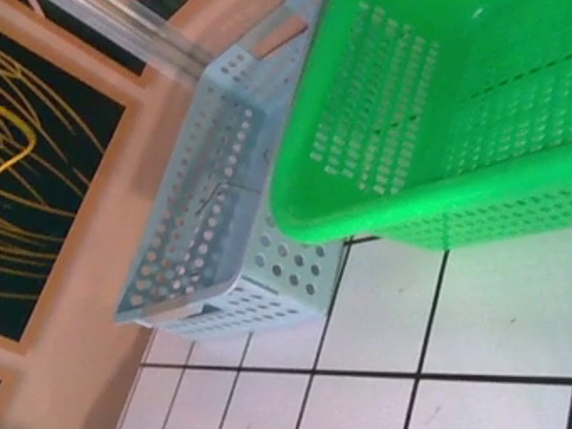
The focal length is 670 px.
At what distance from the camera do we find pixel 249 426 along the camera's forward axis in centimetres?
48.3

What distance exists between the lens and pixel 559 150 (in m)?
0.235

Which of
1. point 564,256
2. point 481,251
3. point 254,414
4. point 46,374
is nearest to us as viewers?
point 564,256

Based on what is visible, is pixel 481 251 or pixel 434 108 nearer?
pixel 481 251

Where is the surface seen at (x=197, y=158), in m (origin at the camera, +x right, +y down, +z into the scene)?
(-0.088, -0.054, 0.670)

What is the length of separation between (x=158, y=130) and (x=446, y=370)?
0.578 meters

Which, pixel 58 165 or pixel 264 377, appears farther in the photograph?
pixel 58 165

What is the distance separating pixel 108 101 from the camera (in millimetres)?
815

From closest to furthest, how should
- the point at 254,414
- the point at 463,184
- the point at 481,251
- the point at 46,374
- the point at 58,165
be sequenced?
the point at 463,184 → the point at 481,251 → the point at 254,414 → the point at 46,374 → the point at 58,165

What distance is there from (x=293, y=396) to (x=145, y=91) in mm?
508

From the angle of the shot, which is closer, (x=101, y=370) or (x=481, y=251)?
(x=481, y=251)

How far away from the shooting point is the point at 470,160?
0.422 metres

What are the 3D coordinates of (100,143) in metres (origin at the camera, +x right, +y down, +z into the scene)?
(-0.221, -0.083, 0.801)

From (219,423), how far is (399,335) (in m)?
0.194

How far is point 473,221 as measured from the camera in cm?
33.2

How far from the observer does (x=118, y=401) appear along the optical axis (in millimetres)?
755

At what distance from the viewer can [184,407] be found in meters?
0.579

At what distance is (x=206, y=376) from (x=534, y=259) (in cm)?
32.6

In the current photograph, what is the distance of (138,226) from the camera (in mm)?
808

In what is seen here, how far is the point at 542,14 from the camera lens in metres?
0.429

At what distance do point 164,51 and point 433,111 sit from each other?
0.478 metres

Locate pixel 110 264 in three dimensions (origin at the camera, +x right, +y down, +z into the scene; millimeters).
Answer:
(-206, 60, 780)

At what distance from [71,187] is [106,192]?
0.135ft
